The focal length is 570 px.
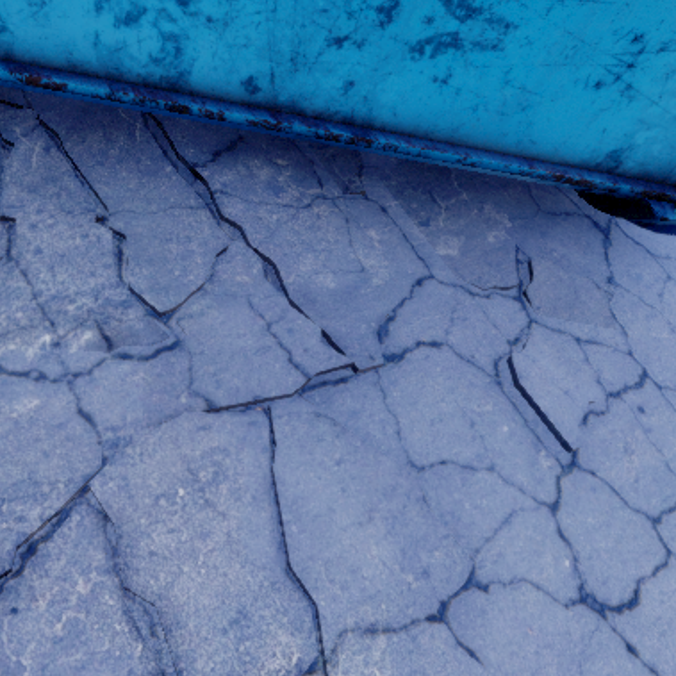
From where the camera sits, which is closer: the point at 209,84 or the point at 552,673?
the point at 552,673

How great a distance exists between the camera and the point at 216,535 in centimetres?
232

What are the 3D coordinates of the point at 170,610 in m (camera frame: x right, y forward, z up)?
(-0.64, 2.11, -1.03)

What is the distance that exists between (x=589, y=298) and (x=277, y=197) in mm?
2128

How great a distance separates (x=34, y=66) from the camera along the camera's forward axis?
2.63m

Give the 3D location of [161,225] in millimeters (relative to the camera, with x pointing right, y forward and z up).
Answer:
(-1033, 3174, 653)

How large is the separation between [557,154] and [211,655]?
3.15 metres

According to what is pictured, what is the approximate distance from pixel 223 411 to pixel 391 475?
845 millimetres

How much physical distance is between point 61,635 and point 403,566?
1398mm

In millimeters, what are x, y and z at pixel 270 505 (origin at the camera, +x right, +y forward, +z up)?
(-309, 2475, -726)

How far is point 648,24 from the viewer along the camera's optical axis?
286 centimetres

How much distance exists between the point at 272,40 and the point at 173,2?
48 centimetres

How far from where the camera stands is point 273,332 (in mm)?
2959

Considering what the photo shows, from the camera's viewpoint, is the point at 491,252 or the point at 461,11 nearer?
the point at 461,11

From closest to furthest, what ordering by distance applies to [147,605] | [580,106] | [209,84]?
[147,605] < [209,84] < [580,106]

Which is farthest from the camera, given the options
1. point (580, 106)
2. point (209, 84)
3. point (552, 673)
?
point (580, 106)

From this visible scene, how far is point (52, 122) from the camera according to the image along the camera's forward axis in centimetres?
336

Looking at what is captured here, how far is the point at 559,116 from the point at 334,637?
2817 mm

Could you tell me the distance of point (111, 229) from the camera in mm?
3057

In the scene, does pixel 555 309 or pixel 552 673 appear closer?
pixel 552 673

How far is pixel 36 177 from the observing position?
121 inches

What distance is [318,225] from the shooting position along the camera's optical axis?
11.8 ft

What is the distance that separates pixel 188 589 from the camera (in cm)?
217
